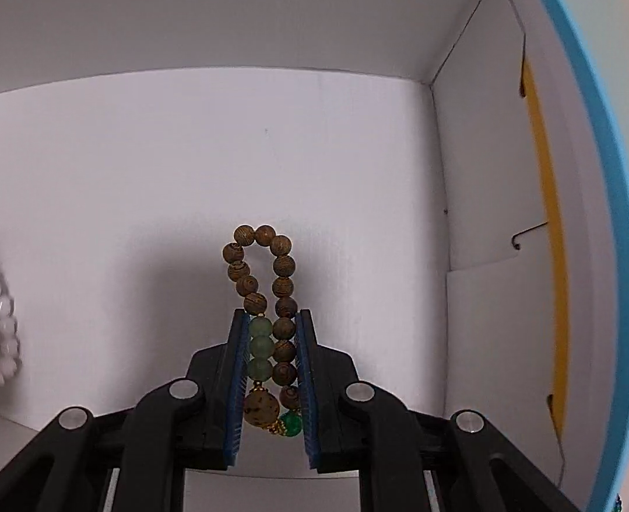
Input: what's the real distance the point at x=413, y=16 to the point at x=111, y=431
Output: around 20.2 centimeters
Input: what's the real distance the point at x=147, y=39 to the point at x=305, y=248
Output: around 14.5 centimeters
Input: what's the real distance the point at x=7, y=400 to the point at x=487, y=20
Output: around 34.0 centimeters
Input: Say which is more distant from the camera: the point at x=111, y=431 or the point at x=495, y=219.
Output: the point at x=495, y=219
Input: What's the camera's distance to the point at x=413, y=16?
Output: around 14.6 centimeters
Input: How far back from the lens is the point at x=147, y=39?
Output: around 15.7 centimeters
